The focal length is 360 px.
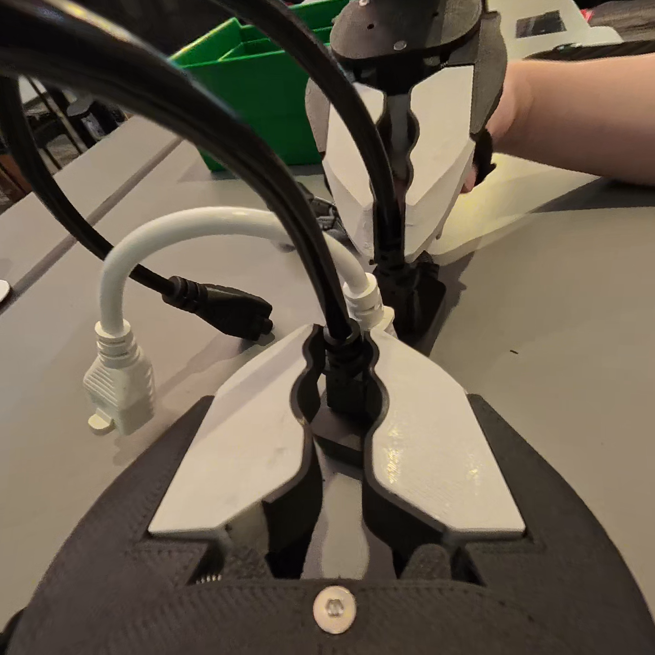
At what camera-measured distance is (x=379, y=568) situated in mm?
144

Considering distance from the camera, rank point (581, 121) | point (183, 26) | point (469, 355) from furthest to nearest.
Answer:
point (183, 26)
point (581, 121)
point (469, 355)

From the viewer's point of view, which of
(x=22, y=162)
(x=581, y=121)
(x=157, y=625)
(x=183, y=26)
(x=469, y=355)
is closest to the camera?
(x=157, y=625)

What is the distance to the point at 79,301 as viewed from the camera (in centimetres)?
32.9

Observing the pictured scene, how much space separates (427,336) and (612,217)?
174mm

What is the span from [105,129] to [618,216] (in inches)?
63.36

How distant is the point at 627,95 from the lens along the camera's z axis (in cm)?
23.3

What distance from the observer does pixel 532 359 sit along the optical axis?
19.5 cm

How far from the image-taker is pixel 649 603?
117mm

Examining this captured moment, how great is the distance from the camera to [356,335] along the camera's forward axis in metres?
0.13

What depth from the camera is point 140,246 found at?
0.395ft

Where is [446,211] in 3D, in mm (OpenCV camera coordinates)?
(51, -48, 154)

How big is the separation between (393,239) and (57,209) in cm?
12.5

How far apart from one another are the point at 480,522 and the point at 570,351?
6.80 inches

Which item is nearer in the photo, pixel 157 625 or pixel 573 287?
pixel 157 625

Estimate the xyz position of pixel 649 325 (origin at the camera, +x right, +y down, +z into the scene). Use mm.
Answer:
(182, -1, 194)

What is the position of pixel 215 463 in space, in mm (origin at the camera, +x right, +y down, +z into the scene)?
(-23, 29, 75)

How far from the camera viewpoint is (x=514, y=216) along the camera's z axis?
285 mm

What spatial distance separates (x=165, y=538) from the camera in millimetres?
62

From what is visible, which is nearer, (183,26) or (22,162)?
(22,162)

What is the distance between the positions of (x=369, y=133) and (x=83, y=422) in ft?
0.78

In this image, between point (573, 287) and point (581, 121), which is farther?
point (581, 121)

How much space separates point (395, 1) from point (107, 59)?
7.68 inches
